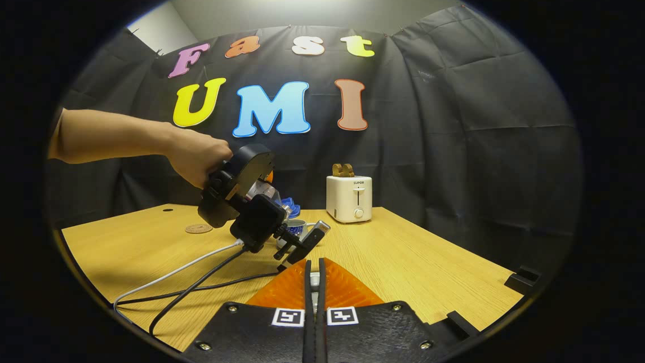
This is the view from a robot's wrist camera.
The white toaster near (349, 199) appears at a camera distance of 561 millimetres.
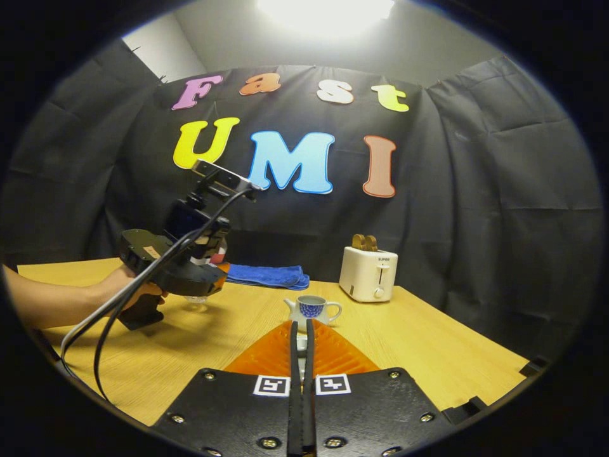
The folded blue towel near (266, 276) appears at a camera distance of 649 millimetres.
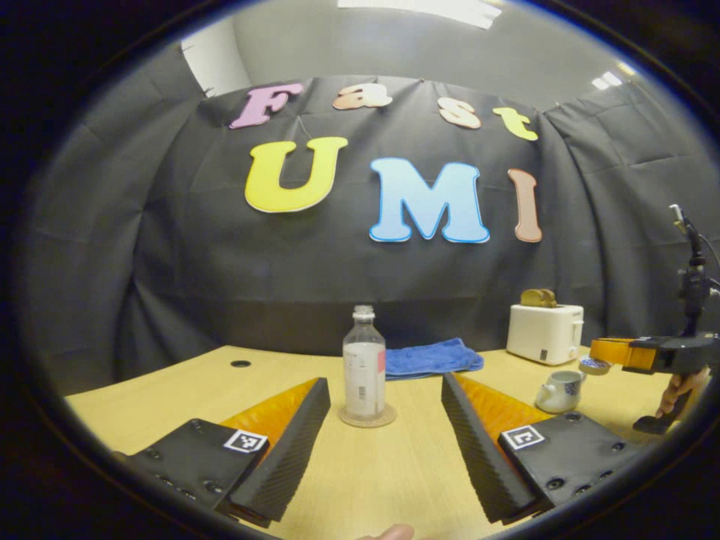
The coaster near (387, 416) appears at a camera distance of 305 millimetres.
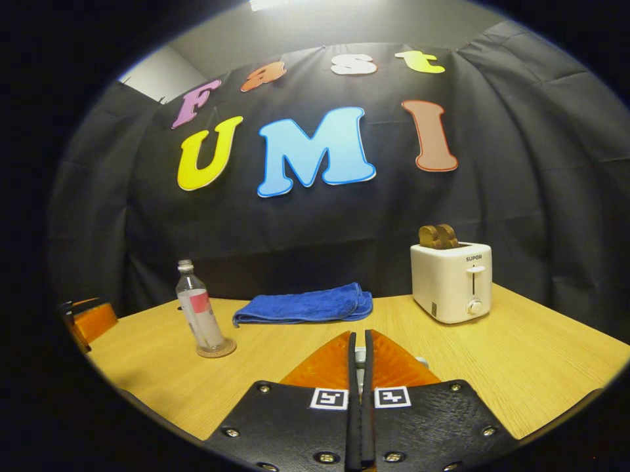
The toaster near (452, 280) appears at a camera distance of 302 millimetres.
